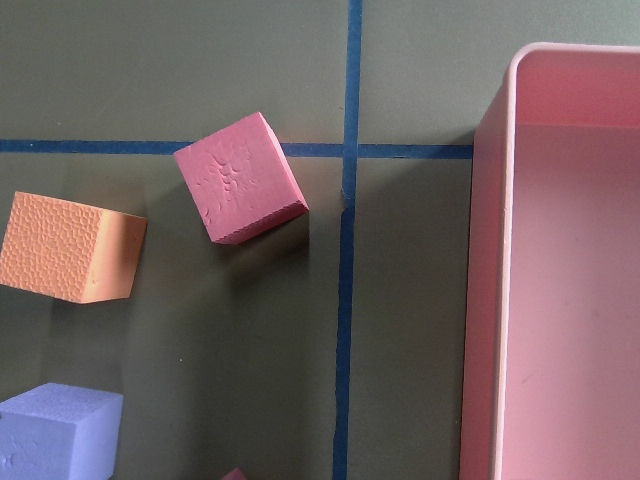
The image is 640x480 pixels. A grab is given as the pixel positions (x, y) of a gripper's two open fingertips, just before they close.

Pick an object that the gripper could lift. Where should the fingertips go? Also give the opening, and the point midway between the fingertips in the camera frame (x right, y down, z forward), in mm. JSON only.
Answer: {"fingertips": [[193, 210], [302, 158]], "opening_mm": 82, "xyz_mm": [-50, -36, 313]}

